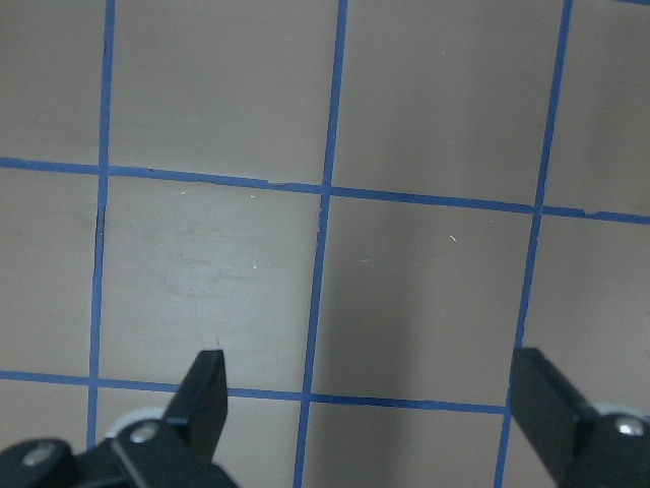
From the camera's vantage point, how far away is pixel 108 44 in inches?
19.31

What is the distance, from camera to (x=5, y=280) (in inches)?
20.16

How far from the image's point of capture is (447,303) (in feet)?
1.774

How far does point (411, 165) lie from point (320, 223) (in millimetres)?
119

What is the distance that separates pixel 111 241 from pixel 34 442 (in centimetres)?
45.8

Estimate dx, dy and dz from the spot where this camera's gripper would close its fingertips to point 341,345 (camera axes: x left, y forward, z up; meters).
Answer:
(0.002, 0.380, -0.078)

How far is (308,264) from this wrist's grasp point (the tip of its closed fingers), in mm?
370

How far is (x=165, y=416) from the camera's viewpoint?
0.360ft

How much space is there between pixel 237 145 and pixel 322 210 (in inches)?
4.52

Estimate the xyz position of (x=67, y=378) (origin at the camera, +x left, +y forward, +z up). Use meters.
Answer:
(0.297, 0.528, -0.152)

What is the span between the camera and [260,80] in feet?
1.648

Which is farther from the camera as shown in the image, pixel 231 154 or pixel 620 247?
pixel 620 247

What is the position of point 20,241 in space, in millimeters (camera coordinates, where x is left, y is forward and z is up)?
(336, 508, 1)

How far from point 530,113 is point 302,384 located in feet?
1.299

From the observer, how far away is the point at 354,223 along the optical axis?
525mm

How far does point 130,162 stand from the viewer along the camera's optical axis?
50.5 centimetres

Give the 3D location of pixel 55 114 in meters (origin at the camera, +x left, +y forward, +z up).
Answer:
(0.291, 0.496, 0.134)

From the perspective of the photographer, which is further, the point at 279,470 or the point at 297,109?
the point at 279,470

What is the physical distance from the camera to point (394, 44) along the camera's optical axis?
0.505m

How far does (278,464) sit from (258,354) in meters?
0.134

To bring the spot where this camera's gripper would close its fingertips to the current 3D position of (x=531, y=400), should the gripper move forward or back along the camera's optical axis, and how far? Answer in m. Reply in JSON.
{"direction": "back", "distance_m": 0.031}

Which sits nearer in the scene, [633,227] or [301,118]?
[301,118]

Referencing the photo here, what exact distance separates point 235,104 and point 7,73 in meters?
0.235

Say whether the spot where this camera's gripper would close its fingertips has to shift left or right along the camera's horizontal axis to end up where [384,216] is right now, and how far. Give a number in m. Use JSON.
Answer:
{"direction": "right", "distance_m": 0.045}

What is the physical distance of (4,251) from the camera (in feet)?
1.669
